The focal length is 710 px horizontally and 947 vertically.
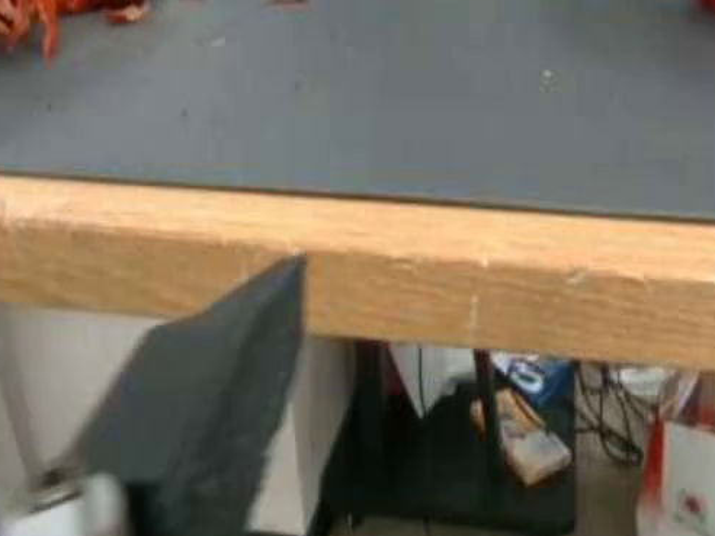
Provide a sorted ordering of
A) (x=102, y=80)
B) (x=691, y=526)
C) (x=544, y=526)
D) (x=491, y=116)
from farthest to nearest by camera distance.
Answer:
(x=544, y=526)
(x=691, y=526)
(x=102, y=80)
(x=491, y=116)

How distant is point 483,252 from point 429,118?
9.7 centimetres

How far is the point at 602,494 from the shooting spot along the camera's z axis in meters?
1.239

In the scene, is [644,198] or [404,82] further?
[404,82]

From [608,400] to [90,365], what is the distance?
98.1 centimetres

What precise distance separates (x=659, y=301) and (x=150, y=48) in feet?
0.973

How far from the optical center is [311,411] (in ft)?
3.833

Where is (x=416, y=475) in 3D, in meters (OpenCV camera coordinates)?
(0.105, 0.273, 1.222)

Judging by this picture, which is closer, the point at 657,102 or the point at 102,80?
the point at 657,102

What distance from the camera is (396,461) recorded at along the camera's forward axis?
1249mm

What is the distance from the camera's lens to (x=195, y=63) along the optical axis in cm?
36.6

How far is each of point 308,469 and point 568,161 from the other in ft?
3.208

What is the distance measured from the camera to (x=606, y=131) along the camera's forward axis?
25.9 cm

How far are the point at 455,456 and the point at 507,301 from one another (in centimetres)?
108.6

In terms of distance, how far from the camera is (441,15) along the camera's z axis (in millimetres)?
440

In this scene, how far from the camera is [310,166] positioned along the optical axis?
0.248 m

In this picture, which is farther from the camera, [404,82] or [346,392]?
[346,392]

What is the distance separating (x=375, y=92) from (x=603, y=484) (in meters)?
1.107

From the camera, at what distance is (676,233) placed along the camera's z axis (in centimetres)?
19.4

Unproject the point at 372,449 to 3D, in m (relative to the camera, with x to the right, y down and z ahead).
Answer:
(0.031, 0.241, 1.245)

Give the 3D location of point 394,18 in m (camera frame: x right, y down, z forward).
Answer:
(0.024, -0.115, 0.436)

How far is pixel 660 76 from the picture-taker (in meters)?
0.317

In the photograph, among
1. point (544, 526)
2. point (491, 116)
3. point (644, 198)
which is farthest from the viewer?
point (544, 526)
